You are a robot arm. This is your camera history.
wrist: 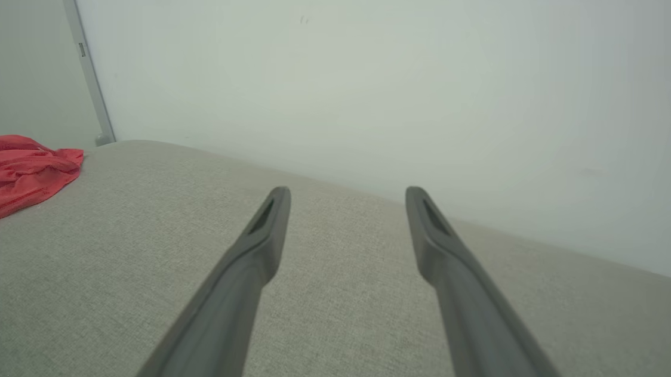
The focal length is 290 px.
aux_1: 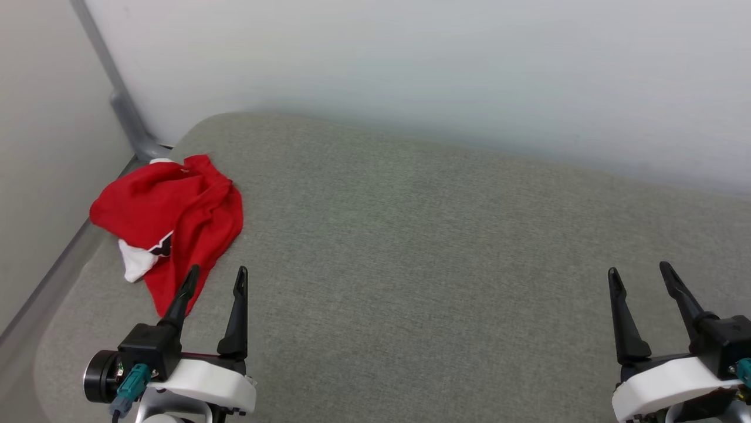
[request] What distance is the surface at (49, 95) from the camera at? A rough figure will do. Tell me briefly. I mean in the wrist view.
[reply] Around 77 centimetres.
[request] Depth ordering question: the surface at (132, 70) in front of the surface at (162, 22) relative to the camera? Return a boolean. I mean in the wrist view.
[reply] false
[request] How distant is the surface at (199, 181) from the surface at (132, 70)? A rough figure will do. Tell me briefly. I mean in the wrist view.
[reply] Close to 55 centimetres.
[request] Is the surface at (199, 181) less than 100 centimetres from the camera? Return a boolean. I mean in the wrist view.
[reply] true
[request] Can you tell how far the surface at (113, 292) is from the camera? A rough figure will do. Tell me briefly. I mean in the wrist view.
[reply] 28 centimetres.
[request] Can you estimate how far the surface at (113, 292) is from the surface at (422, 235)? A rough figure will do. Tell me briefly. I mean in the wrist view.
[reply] roughly 32 centimetres
